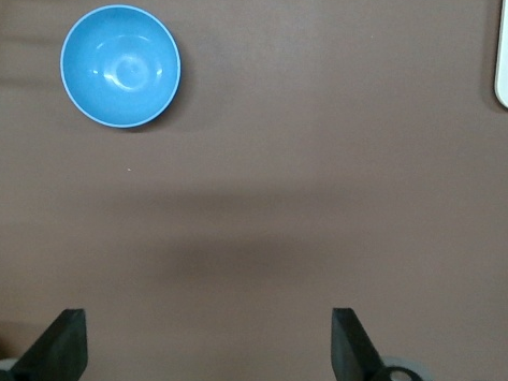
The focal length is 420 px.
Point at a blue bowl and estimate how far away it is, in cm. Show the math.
Position in the image: (119, 53)
Edge pixels: (120, 5), (120, 127)
Span in pixels = 127 - 5 = 122 px
Actual span: about 13.5 cm
Depth = focal length * actual span / span in pixels = 420 * 13.5 / 122 = 46.5 cm
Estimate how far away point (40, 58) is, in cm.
51.2
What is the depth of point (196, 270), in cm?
55.1
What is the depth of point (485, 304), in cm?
55.6
